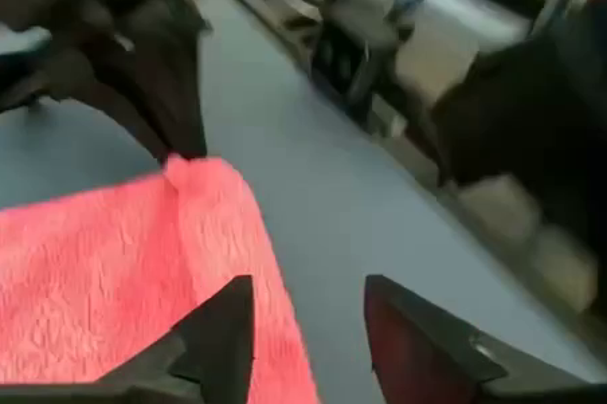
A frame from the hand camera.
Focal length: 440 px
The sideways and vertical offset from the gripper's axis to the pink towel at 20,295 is 11.7 cm to the left and 3.8 cm down.
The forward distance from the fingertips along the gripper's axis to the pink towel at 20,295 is 6.7 cm.
